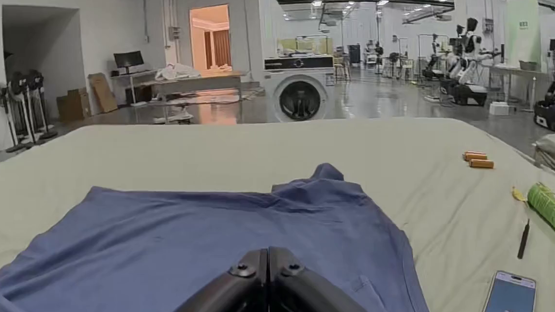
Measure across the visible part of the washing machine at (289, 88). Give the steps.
True size: about 59.8 cm
Edges: (264, 91), (334, 84)
Size in pixels = sqrt((334 - 264)^2 + (91 - 84)^2) = 70 px
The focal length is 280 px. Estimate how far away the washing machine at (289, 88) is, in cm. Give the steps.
Distance from the camera = focal length * true size / size in pixels = 280 * 59.8 / 70 = 239.2 cm
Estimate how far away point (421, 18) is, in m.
7.466
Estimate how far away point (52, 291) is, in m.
0.281
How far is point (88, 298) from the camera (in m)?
0.292
